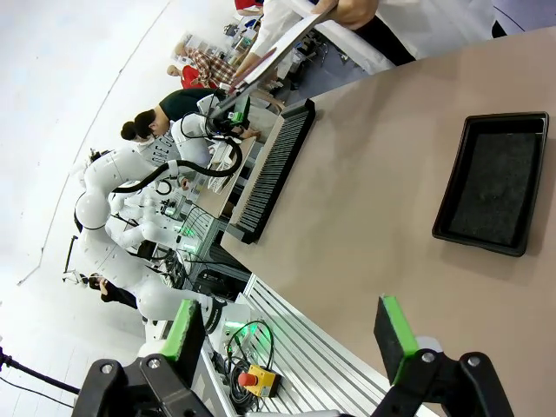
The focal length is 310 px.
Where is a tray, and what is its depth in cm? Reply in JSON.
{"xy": [452, 209], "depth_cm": 37.8}
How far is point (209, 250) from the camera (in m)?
2.183
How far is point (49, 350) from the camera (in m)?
2.758
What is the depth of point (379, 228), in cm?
51.6
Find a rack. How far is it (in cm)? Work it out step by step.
Location: (274, 169)
Edges: (240, 239), (306, 100)
Size in the image = √((306 - 240)² + (239 - 100)²) = 154 px
Actual size ≈ 47.3 cm
Depth = focal length × actual size / size in the image = 310 × 47.3 / 154 = 95.2 cm
